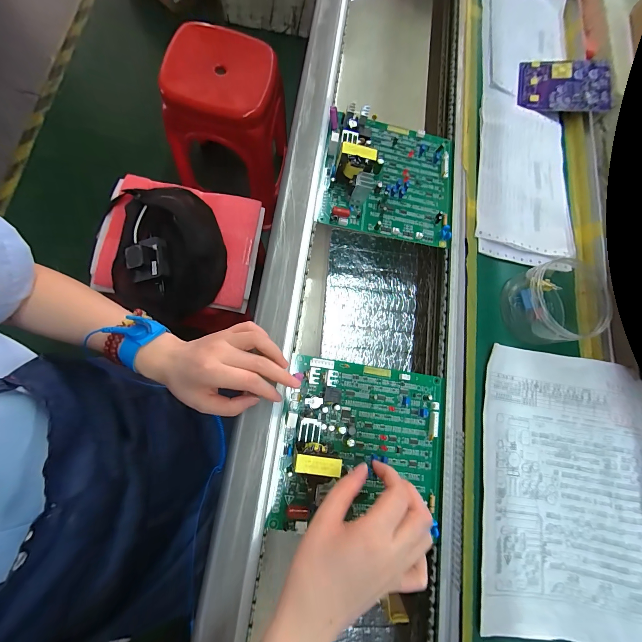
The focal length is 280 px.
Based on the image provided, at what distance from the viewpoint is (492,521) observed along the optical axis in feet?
1.001

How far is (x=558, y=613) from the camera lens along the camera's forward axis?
293mm

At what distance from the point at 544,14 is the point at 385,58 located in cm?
27.9

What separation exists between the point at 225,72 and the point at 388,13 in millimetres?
428

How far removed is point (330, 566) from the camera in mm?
200

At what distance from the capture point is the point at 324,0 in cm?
44.7

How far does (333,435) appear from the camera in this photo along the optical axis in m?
0.315

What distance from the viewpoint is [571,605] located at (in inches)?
11.60

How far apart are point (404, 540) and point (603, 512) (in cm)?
27.0

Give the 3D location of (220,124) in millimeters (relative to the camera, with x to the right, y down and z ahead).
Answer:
(-259, -507, 734)

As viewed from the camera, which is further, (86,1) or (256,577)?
(86,1)

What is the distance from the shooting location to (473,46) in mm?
458

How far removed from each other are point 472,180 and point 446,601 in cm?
50.3

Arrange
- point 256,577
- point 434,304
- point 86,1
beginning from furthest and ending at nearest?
point 86,1
point 434,304
point 256,577

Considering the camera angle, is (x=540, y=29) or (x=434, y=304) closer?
(x=434, y=304)

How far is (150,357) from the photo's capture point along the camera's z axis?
28.1 centimetres

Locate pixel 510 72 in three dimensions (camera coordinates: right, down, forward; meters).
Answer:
(0.299, -0.392, 0.449)

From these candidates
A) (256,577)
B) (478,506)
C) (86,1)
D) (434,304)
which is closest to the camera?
(256,577)

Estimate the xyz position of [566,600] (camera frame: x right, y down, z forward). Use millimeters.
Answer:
(255, 290, 296)

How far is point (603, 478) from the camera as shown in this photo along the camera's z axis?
0.316 m

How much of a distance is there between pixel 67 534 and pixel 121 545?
0.413ft

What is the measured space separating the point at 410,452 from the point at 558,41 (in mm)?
712

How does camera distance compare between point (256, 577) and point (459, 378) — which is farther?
point (459, 378)
